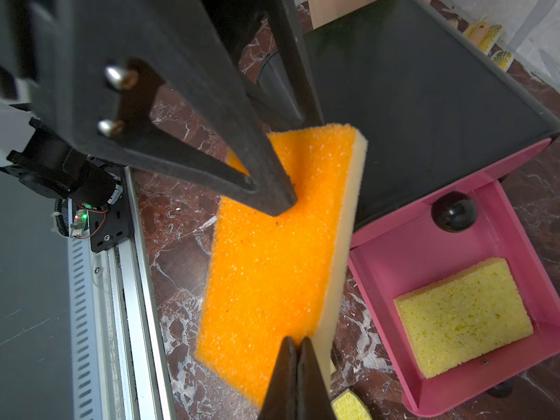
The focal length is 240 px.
Distance, the sponge at (463, 317) to the black knob at (454, 209), in cm? 13.4cm
Which is nearer to the camera, would you say: the black knob at (454, 209) or the sponge at (463, 317)? The black knob
I'm curious how long the sponge at (463, 317) is. Report lengths in cm. 12.3cm
